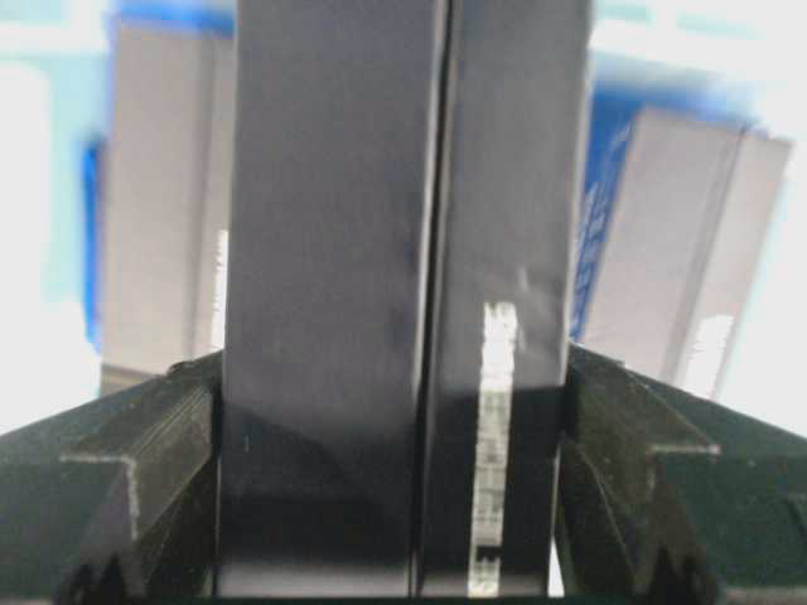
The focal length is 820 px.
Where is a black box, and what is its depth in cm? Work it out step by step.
Pixel: (513, 110)
Opposite edges: (431, 293), (566, 302)
Apparent size = √((566 − 431)² + (302 − 293)²) = 135 px
True size ≈ 1.7 cm
Distance = focal length × true size ÷ apparent size = 820 × 1.7 ÷ 135 = 10.3 cm
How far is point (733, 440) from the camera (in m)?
0.09
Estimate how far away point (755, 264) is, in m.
0.27
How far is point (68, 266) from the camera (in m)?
0.35
